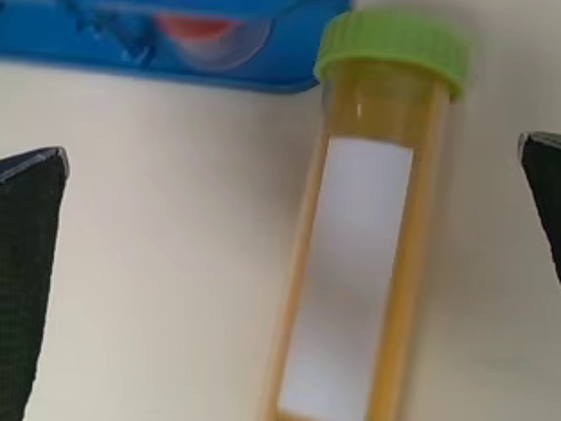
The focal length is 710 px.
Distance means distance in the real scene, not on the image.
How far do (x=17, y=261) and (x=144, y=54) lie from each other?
10.8cm

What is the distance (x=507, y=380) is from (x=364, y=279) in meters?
0.041

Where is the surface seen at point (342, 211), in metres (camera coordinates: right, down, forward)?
(0.013, 0.000, 0.152)

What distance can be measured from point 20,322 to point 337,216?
81 millimetres

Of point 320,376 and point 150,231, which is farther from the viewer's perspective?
point 150,231

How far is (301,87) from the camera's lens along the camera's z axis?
0.182 meters

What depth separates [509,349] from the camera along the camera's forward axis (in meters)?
0.164

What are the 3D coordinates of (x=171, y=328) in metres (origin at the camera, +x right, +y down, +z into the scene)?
(-0.026, 0.028, 0.176)

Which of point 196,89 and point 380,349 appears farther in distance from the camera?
point 196,89

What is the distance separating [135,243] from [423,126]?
0.254 feet

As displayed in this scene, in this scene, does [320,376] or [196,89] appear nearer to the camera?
[320,376]

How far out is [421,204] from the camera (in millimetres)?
151

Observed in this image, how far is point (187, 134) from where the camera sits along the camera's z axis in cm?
18.5

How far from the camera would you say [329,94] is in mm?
159

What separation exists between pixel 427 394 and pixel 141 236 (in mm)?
77

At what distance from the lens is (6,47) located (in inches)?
7.50

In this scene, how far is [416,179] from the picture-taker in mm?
151

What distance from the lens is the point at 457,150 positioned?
0.173 metres

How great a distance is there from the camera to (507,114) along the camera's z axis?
17.3cm

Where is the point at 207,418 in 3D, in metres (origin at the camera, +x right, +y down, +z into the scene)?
(-0.017, 0.048, 0.172)

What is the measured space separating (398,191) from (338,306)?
0.087ft
